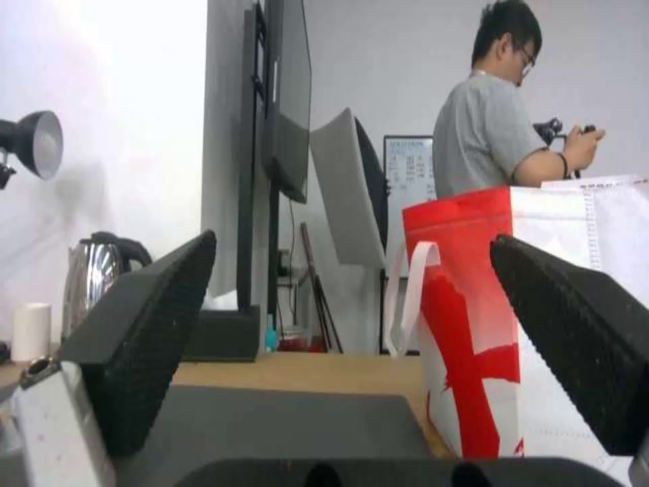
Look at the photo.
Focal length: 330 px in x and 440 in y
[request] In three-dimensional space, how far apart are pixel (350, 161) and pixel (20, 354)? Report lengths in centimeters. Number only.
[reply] 140.8
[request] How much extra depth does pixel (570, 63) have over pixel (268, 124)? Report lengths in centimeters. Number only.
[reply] 204.0
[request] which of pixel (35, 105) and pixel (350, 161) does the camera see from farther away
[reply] pixel (350, 161)
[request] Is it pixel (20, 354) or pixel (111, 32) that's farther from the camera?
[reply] pixel (111, 32)
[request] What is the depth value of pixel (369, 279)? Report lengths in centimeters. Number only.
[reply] 338.1
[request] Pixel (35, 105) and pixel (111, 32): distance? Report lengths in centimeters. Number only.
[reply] 26.7
